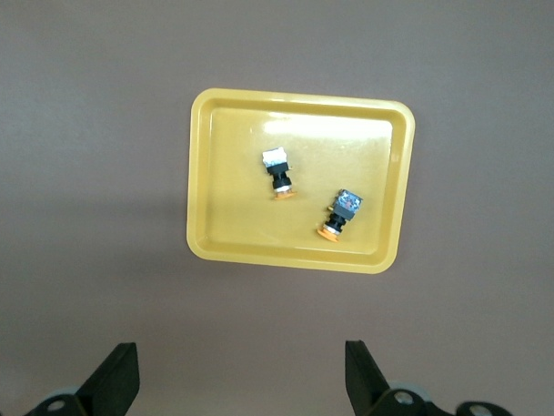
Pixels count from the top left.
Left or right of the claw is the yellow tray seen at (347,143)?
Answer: I'd say right.
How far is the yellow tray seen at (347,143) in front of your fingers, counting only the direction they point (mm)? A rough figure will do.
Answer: Looks like 399 mm.
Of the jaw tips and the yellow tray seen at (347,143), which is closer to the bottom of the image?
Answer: The jaw tips are nearer the bottom of the image than the yellow tray seen at (347,143).
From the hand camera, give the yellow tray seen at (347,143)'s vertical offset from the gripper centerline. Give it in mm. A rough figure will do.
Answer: That's 133 mm up, gripper frame.
